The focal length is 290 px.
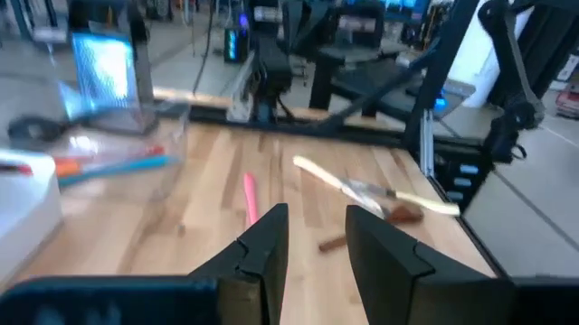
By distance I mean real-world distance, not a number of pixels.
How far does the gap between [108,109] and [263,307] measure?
620 millimetres

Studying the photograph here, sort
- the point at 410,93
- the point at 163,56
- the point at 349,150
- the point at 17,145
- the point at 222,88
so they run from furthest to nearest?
1. the point at 163,56
2. the point at 222,88
3. the point at 410,93
4. the point at 349,150
5. the point at 17,145

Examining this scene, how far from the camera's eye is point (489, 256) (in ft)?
1.452

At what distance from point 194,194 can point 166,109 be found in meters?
0.297

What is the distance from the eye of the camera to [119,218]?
394mm

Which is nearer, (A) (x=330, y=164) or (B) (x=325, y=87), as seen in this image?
(A) (x=330, y=164)

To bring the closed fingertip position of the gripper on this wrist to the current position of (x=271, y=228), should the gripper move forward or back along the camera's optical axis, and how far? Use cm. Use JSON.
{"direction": "back", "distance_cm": 2.7}

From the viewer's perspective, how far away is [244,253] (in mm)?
68

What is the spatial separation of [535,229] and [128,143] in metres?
2.399

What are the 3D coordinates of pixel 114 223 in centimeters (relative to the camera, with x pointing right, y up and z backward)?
(-23.5, -7.7, -38.4)

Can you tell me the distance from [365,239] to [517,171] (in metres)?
3.259

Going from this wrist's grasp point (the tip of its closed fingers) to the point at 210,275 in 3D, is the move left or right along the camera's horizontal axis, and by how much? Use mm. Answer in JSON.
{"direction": "left", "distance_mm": 26}

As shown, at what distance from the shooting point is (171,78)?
129.31 inches

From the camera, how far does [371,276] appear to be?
0.082 metres

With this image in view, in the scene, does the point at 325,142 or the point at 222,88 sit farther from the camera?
the point at 222,88

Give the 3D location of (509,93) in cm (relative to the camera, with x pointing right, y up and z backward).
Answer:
(51.7, 17.0, -68.8)

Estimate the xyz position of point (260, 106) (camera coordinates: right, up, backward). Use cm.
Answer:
(-7.2, 13.1, -65.9)

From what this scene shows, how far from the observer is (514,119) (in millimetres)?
689

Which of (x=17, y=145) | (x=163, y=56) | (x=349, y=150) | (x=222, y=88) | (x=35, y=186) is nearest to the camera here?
(x=35, y=186)

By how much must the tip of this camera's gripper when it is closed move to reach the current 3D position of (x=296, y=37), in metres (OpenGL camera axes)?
(-0.005, 0.184, -0.268)

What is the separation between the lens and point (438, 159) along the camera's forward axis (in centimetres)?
72.9

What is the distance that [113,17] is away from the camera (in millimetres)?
484

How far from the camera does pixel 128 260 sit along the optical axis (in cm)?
34.2

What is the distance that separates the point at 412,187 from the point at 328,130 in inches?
9.03

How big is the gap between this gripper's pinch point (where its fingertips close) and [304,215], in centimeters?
35.6

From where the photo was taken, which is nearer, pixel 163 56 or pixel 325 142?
pixel 325 142

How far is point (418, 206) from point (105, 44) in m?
0.616
